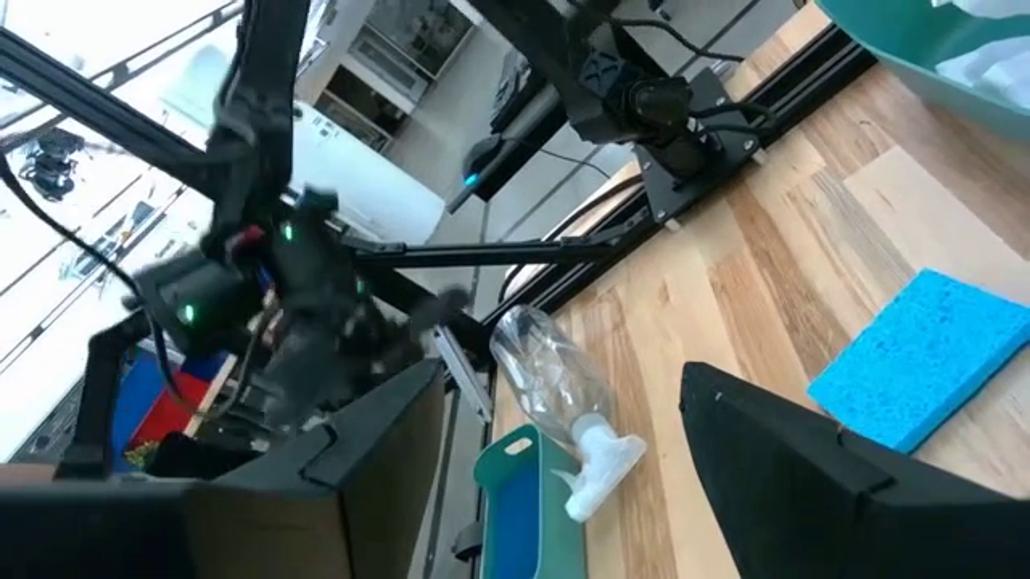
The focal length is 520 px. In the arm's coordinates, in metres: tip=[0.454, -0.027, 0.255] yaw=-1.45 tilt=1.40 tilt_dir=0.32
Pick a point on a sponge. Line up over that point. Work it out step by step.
Sponge: at (926, 354)
Going straight down, the gripper lands: below the image
Offset right in the image: about 0.054 m
Offset up in the image: about 0.139 m
Image right, in the arm's axes = (cos(yaw), sin(yaw)) = (cos(-1.45), sin(-1.45)) = (0.121, -0.993)
Image up, in the arm's axes = (-sin(yaw), cos(yaw)) = (0.993, 0.121)
Move = offset right * image right + offset up * image up = 0.054 * (0.121, -0.993) + 0.139 * (0.993, 0.121) = (0.145, -0.037) m
Target = tip + move = (0.454, -0.027) + (0.145, -0.037) = (0.599, -0.064) m
Length of the move = sqrt(0.145^2 + (-0.037)^2) = 0.150 m
Lined up before moving (within 0.02 m)? 0.150 >= 0.02, so no
